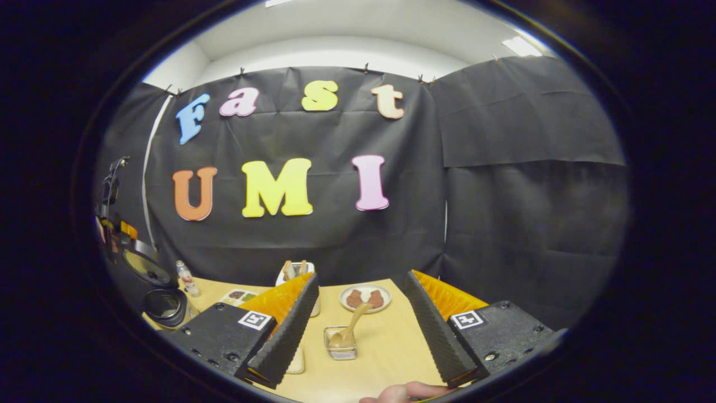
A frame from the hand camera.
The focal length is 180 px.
Give the depth of the round white plate at (366,298) relative to the camera. Measure in centimetres. Format: JSON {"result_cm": 62.5}
how far away is point (352,331) from the camera in this shot
Measure in centimetres. Format: JSON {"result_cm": 34.7}
What's the distance from my viewpoint to point (470,188)? Measure in centimetres. Format: JSON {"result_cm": 85.3}
depth of point (317,131)
Measure in centimetres. Format: JSON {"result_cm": 86.4}
Which is closer: point (475,200), point (450,158)? Format: JSON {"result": "point (475,200)"}
What's the camera's distance to point (254,173)? Measure in centimetres. Format: JSON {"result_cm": 78.0}
Point (458,137) is how far from the camera? Measure in centimetres. Format: JSON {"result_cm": 89.3}
